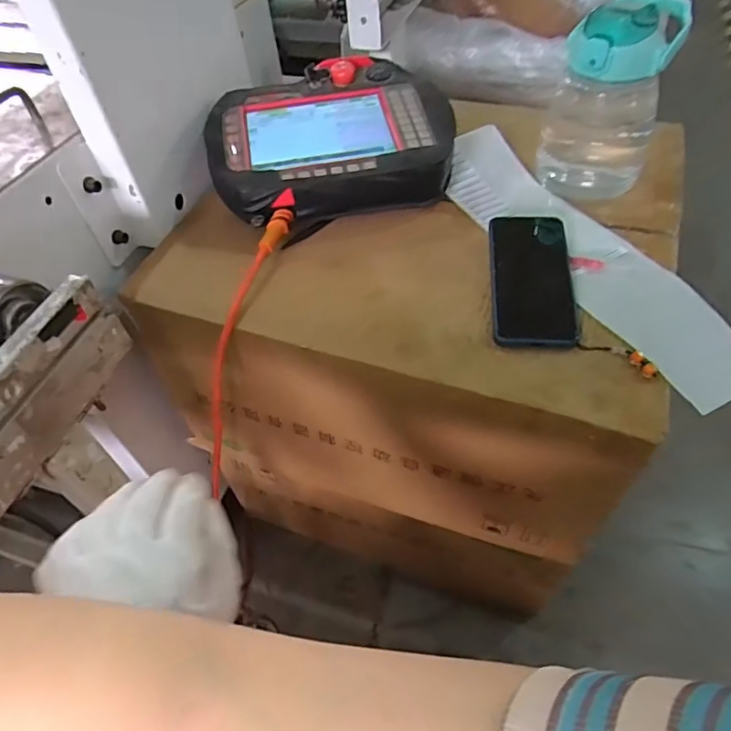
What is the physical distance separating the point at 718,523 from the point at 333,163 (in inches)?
38.81

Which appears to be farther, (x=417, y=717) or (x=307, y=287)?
(x=307, y=287)

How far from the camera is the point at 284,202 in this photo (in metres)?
0.566

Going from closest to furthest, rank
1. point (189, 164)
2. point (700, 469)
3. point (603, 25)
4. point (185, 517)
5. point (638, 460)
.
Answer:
point (185, 517)
point (638, 460)
point (603, 25)
point (189, 164)
point (700, 469)

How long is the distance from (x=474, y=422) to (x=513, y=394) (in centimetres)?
4.7

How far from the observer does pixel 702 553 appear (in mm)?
932

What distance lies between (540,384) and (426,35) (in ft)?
2.838

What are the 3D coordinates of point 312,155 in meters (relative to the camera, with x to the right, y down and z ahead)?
(-0.059, -0.236, 0.594)

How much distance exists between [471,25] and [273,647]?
1.077 m

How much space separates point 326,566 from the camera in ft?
3.042

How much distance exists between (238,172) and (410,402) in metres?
0.311

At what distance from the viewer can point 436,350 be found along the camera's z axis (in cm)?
49.2

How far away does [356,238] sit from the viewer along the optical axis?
1.948 ft

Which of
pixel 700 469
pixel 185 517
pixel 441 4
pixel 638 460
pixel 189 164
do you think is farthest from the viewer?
pixel 441 4

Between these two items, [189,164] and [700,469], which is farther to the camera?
[700,469]

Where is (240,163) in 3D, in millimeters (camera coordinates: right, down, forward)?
(-137, -222, 578)

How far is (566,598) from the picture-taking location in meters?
0.847

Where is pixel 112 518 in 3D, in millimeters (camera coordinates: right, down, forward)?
(-129, 78, 270)

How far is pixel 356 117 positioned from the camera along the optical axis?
0.628m

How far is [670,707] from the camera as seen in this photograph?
0.494ft

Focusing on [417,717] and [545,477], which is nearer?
[417,717]

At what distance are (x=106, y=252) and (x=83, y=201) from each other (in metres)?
0.061

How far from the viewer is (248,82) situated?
728 millimetres
